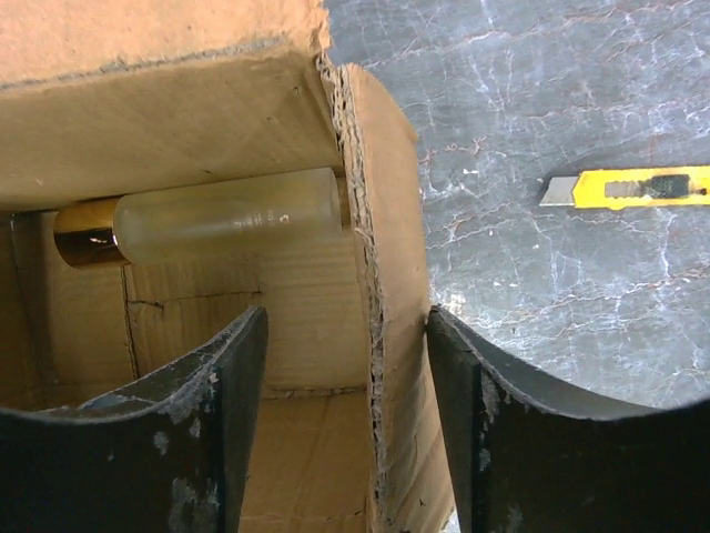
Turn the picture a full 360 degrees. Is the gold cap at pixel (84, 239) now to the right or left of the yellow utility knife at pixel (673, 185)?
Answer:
left
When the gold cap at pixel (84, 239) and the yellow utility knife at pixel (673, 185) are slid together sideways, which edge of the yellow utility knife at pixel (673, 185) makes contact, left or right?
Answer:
left
